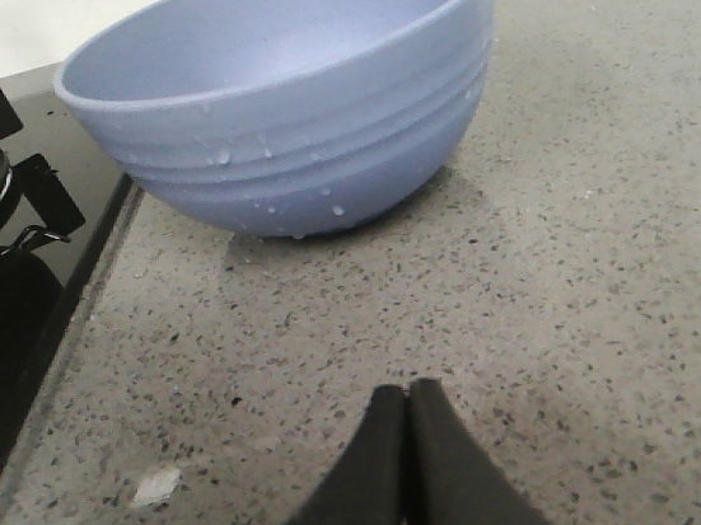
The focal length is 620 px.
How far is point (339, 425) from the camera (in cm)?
16.0
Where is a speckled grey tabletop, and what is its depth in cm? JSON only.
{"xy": [585, 286], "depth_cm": 18.0}
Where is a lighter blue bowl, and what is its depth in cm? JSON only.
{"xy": [281, 94], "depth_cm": 15.6}
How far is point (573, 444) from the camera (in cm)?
14.2
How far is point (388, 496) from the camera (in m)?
0.08
